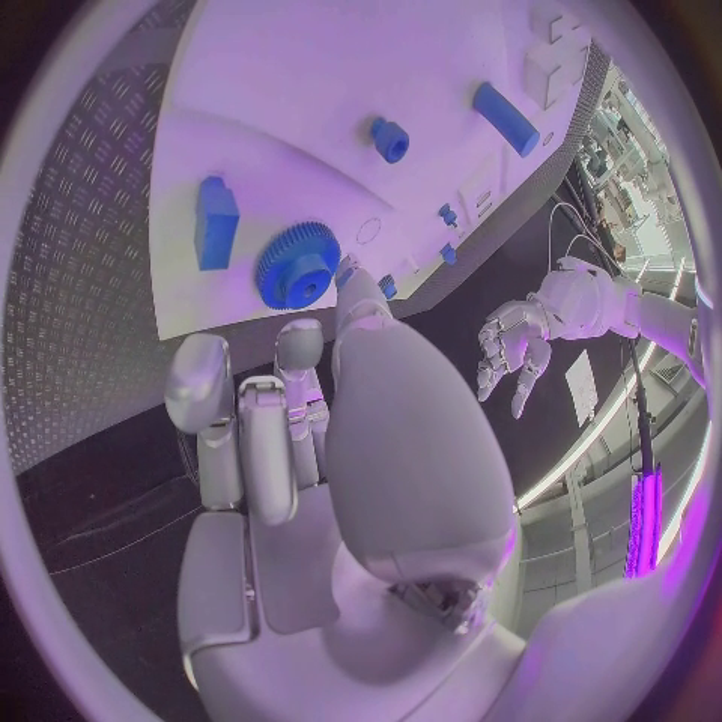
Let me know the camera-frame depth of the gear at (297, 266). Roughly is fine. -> The camera is 0.11 m from the gear at (297, 266).
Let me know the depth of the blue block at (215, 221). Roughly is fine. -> The camera is 0.05 m from the blue block at (215, 221).
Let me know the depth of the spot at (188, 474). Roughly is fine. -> The camera is 0.47 m from the spot at (188, 474).
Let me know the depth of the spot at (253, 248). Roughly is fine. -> The camera is 0.10 m from the spot at (253, 248).
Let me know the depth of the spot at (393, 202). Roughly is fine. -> The camera is 0.12 m from the spot at (393, 202).
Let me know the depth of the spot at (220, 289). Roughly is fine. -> The camera is 0.11 m from the spot at (220, 289).
